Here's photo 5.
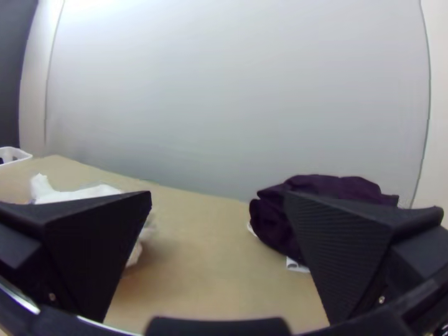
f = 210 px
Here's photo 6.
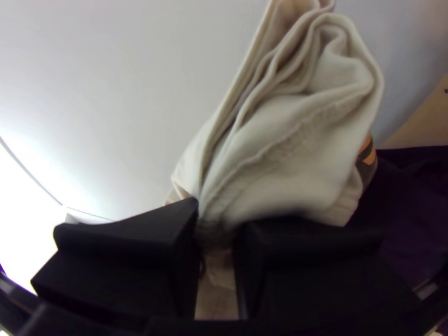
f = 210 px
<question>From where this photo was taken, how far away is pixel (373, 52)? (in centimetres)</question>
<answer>26.7</answer>
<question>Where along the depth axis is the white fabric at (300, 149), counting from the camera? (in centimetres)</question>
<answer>7.6</answer>
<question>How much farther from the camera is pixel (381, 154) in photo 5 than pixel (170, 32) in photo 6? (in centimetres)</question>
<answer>30.4</answer>
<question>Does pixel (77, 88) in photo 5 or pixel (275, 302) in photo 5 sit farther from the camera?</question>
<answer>pixel (77, 88) in photo 5</answer>
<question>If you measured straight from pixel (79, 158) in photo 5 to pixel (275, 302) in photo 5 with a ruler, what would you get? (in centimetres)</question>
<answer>103.7</answer>
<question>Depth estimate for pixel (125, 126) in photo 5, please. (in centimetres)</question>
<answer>77.9</answer>
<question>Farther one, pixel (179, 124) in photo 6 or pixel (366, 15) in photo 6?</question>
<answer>pixel (179, 124) in photo 6</answer>
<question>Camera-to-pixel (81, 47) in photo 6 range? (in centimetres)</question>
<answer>27.5</answer>
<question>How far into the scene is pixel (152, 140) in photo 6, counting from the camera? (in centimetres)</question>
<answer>51.7</answer>
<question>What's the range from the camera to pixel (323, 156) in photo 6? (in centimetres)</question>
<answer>7.7</answer>
